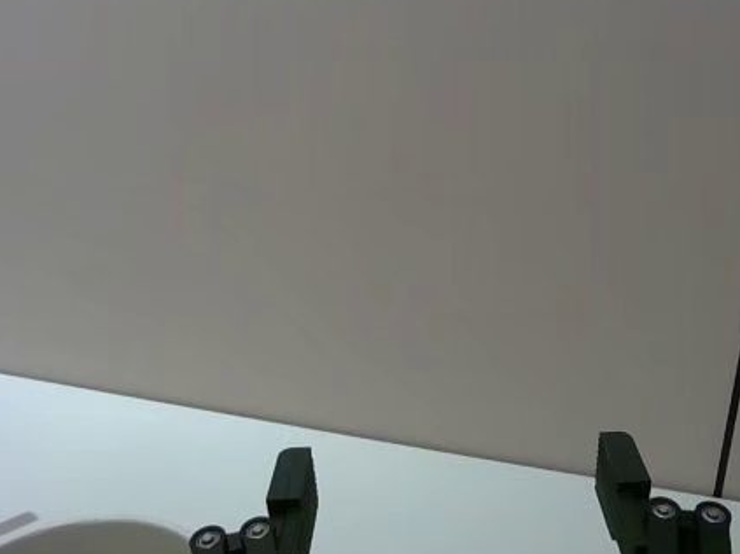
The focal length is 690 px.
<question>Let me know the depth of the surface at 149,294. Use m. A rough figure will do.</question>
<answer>about 0.52 metres</answer>
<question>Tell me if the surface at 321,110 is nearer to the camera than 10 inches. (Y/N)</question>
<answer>N</answer>
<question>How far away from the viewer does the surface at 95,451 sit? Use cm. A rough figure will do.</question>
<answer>about 48 centimetres</answer>
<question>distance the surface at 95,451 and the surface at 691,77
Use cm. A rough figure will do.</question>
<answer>about 43 centimetres</answer>
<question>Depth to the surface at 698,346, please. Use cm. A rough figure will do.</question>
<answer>about 39 centimetres</answer>
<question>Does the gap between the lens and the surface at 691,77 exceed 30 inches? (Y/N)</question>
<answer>N</answer>
